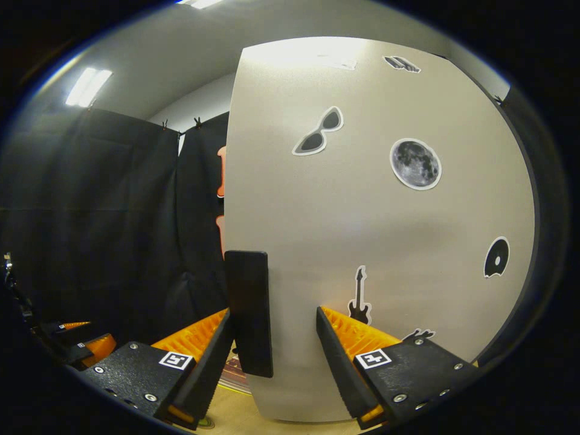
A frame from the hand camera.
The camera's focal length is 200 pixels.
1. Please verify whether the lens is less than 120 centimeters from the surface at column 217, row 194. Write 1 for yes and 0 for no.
1
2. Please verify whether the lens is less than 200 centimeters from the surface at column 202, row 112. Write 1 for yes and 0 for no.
1
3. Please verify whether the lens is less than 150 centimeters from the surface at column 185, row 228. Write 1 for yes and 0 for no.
1
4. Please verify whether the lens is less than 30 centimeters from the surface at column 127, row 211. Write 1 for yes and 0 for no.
0
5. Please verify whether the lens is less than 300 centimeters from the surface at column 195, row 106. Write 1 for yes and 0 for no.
1
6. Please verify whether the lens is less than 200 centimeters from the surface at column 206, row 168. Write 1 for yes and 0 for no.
1
